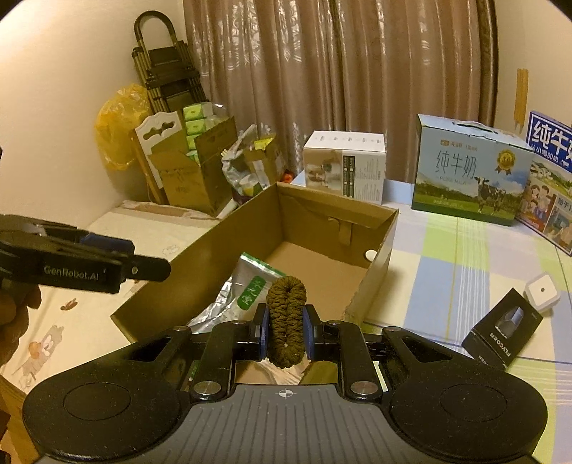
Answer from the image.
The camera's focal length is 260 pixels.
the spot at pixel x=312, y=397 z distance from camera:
5cm.
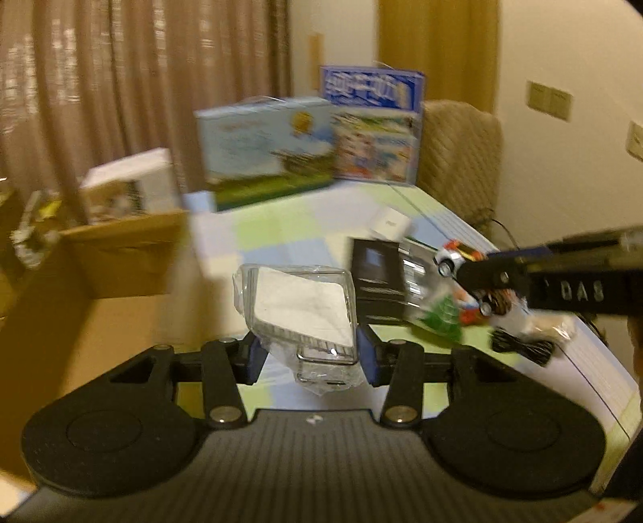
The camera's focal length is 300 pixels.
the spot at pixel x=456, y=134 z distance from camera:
77cm.
